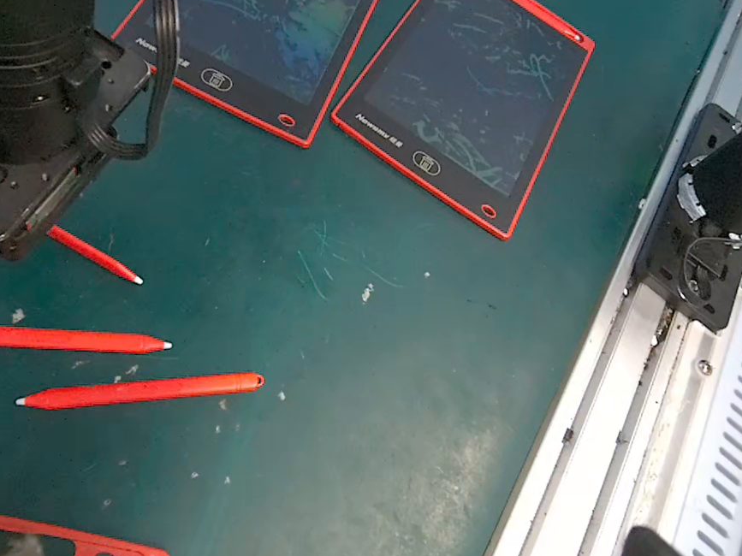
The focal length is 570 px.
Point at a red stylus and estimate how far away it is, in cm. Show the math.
Pixel: (224, 382)
Endpoints: (16, 402), (264, 381)
Size in pixels = sqrt((264 - 16)^2 + (402 - 381)^2) = 249 px
Real size ≈ 11.6 cm
Depth = focal length * real size / size in pixels = 570 * 11.6 / 249 = 26.6 cm
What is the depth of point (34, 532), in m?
0.249
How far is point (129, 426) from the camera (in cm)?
27.7
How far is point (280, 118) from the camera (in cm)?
37.4
